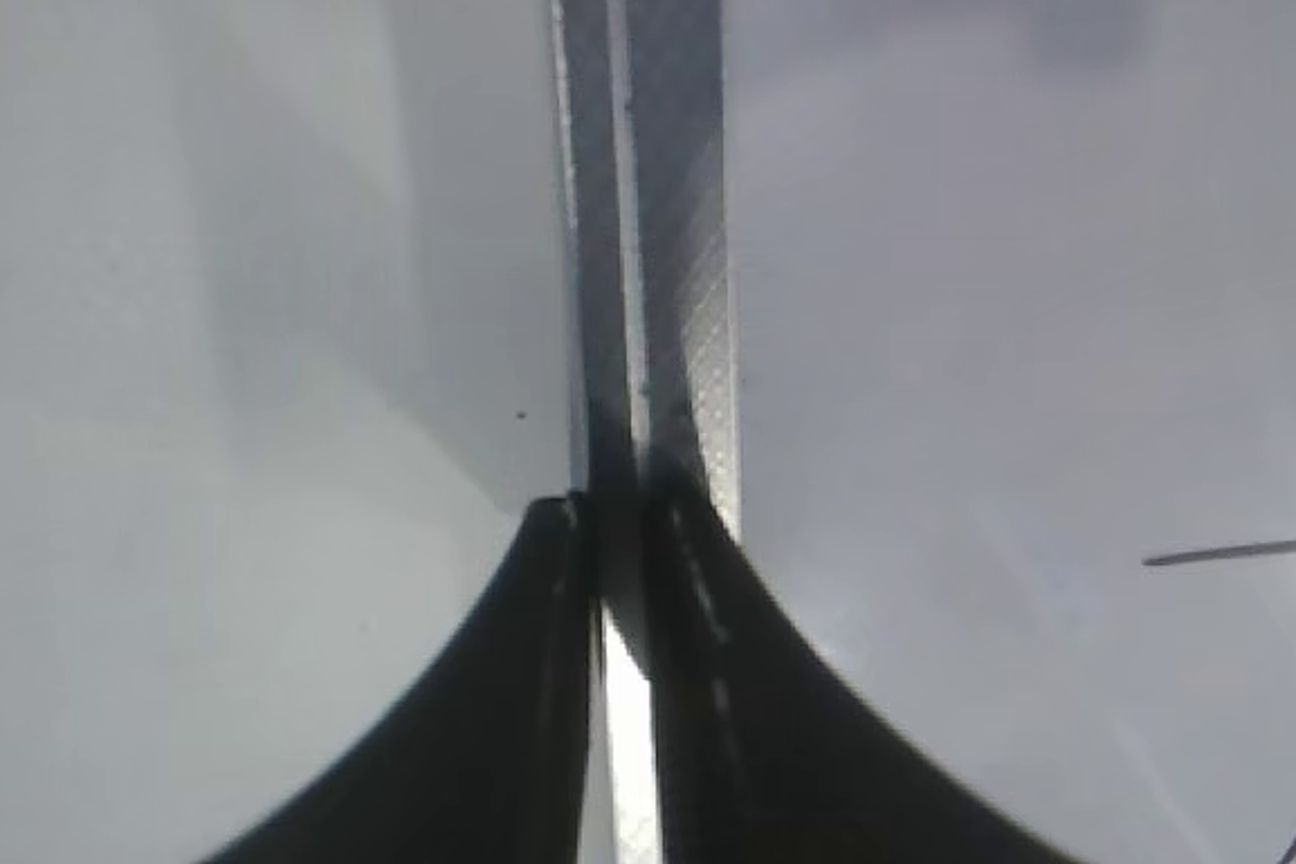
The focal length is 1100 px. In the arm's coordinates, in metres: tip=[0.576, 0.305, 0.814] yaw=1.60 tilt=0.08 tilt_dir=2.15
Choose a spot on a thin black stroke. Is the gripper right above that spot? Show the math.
Thin black stroke: at (1288, 544)
Going straight down, the gripper lands at: (610, 498)
Error right in the picture ≈ 0.093 m
Error up in the picture ≈ -0.010 m
Picture right, in the arm's axes = (cos(yaw), sin(yaw)) = (cos(1.60), sin(1.60)) = (-0.029, 1.000)
Picture up, in the arm's axes = (-sin(yaw), cos(yaw)) = (-1.000, -0.029)
Move = error right * picture right + error up * picture up = 0.093 * (-0.029, 1.000) + (-0.010) * (-1.000, -0.029) = (0.007, 0.093) m
Target = tip + move = (0.576, 0.305) + (0.007, 0.093) = (0.583, 0.398) m
Length of the move = sqrt(0.007^2 + 0.093^2) = 0.093 m
Lined up (within 0.02 m)? 0.093 >= 0.02, so no
